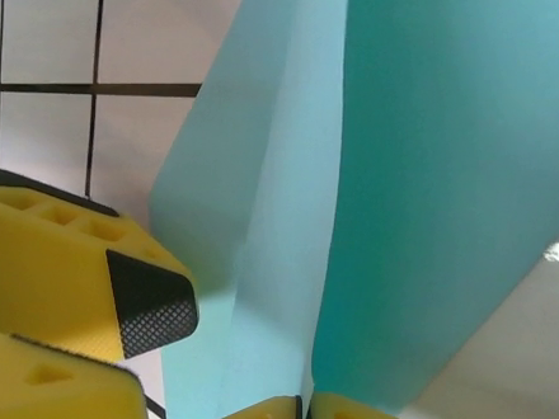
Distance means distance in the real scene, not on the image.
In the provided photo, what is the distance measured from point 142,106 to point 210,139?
0.120 feet

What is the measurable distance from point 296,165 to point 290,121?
0.01m

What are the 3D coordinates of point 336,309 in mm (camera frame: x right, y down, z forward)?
(12, 22, 107)

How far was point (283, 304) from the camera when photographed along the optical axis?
11.9 cm

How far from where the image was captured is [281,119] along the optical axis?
119mm

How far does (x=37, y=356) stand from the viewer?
3.05 inches

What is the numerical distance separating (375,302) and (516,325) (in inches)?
1.08

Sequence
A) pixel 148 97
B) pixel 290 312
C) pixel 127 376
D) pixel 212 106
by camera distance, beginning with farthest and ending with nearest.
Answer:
pixel 148 97 > pixel 212 106 > pixel 290 312 > pixel 127 376

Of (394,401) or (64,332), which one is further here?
(64,332)

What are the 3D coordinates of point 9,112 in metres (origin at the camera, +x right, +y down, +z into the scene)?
(-0.128, -0.046, 0.243)

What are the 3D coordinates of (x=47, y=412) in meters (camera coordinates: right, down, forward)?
(-0.033, 0.029, 0.070)

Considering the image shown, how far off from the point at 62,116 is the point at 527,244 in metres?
0.18

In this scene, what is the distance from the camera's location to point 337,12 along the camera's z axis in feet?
0.35

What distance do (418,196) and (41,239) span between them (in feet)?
0.28

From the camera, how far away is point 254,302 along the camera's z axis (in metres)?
0.13

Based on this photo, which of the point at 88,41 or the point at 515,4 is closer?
the point at 515,4

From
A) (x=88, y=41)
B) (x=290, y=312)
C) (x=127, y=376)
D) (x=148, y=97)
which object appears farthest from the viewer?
(x=88, y=41)

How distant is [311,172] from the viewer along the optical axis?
0.11 meters

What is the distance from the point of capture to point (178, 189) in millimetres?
150

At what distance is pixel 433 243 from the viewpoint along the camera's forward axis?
9.2 centimetres

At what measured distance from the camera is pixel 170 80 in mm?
153

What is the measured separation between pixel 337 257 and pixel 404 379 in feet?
0.09

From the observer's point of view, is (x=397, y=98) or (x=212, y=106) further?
(x=212, y=106)
